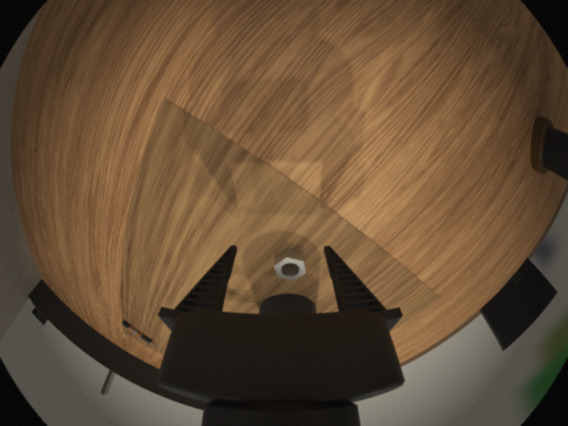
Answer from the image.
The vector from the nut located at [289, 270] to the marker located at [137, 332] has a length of 0.40 m.
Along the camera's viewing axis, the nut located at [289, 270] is 0.18 m out.
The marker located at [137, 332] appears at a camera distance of 0.29 m.
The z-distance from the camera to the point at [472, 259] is 0.19 m.
